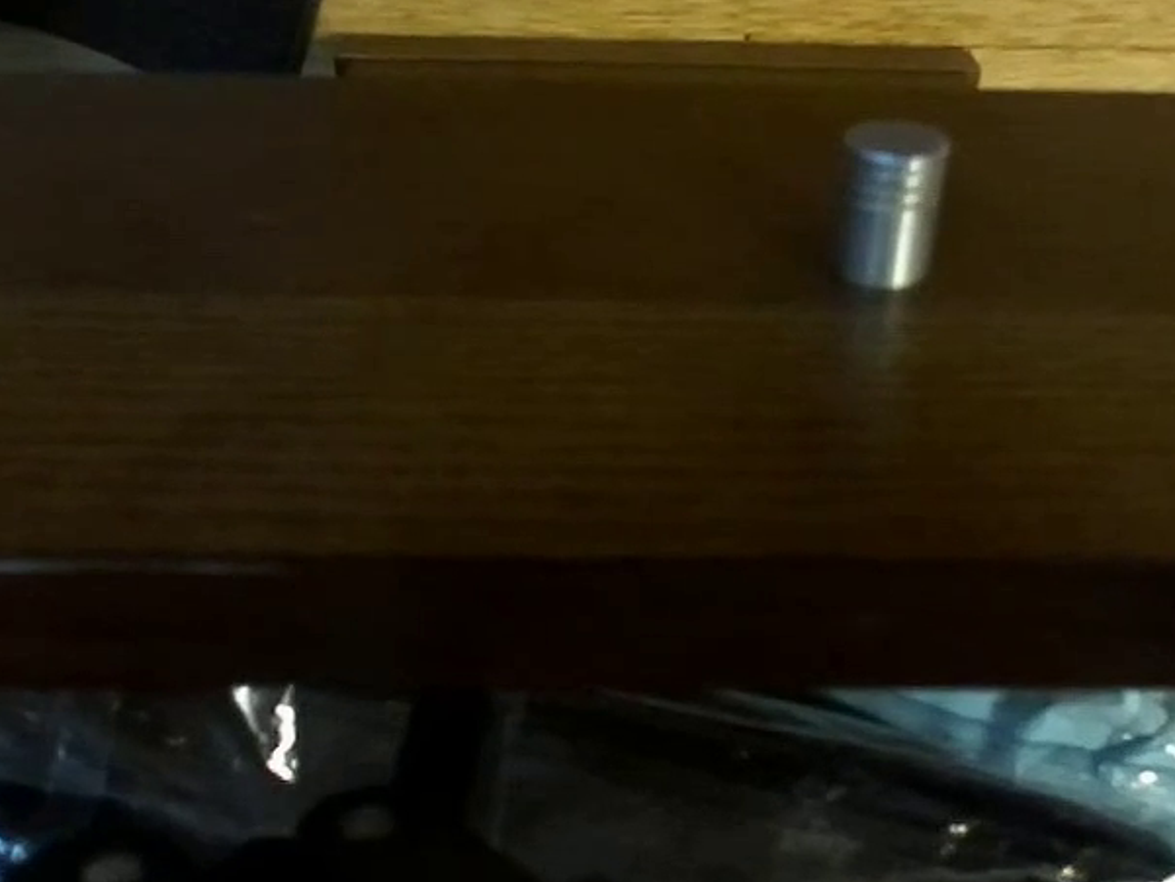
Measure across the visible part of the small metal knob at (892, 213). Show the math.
Real size ≈ 2.0 cm
Opposite edges: (888, 291), (899, 121)
Size in the image = √((899 − 888)² + (291 − 121)²) = 170 px
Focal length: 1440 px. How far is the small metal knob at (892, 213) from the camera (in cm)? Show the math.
Distance from the camera = focal length × real size ÷ size in the image = 1440 × 2.0 ÷ 170 = 16.9 cm
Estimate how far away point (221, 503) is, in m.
0.13
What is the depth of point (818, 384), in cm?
15.2
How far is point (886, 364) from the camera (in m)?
0.15
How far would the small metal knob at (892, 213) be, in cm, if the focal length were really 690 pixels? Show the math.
Distance from the camera = focal length × real size ÷ size in the image = 690 × 2.0 ÷ 170 = 8.1 cm
